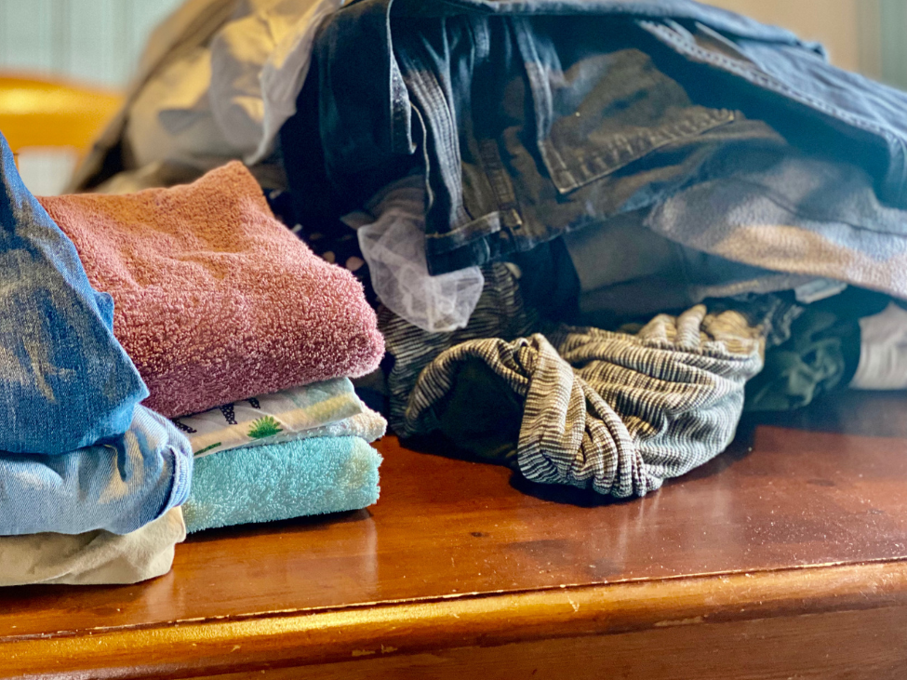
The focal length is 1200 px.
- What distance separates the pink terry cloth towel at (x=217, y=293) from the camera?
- 26.5in
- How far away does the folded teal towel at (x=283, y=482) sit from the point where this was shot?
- 27.6in
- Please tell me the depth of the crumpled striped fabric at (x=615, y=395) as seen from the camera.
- 30.3in
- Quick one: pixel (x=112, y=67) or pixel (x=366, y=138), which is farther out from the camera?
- Pixel (x=112, y=67)
